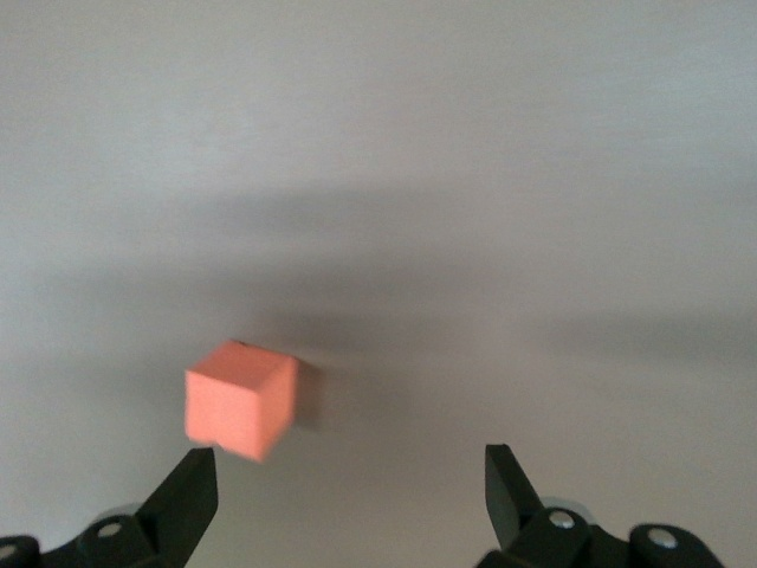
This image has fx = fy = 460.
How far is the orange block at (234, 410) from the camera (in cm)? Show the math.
Actual size ≈ 8.2 cm
Edge pixels: (224, 449), (253, 345)
Apparent size = √((253 − 224)² + (449 − 345)²) = 108 px
Depth = focal length × actual size ÷ apparent size = 460 × 8.2 ÷ 108 = 34.9 cm
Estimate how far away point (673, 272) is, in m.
0.294
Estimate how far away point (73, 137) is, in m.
0.384
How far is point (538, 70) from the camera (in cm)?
28.3
